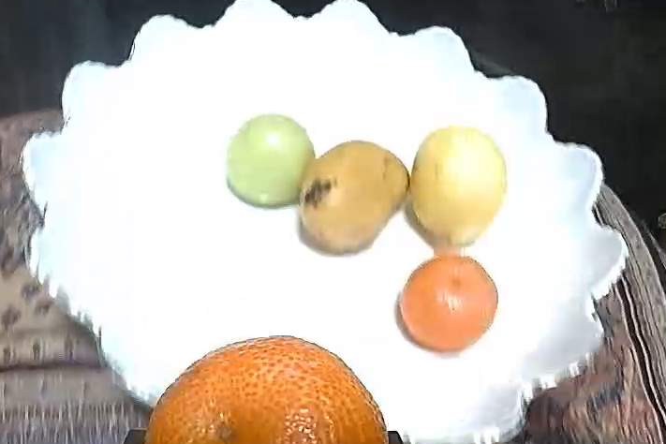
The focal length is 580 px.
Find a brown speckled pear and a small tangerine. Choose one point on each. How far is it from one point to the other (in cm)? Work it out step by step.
Brown speckled pear: at (352, 194), depth ~ 26.9 cm
Small tangerine: at (446, 303), depth ~ 24.6 cm
Offset in the image plane ~ 6.4 cm
Depth offset = 26.9 - 24.6 = 2.3 cm
Straight-line distance = sqrt(offset in the image plane**2 + depth offset**2) = sqrt(6.4**2 + 2.3**2) = 6.8 cm
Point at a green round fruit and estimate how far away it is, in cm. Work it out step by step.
Location: (269, 158)
Edge pixels: (250, 204), (285, 116)
Size in pixels = sqrt((285 - 250)**2 + (204 - 116)**2) = 95 px
True size ~ 5.0 cm
Depth = focal length * true size / size in pixels = 580 * 5.0 / 95 = 30.5 cm
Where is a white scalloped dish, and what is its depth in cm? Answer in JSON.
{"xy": [174, 244], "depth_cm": 28.9}
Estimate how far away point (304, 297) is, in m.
0.282
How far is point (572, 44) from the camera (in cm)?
36.2
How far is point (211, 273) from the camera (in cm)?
28.5
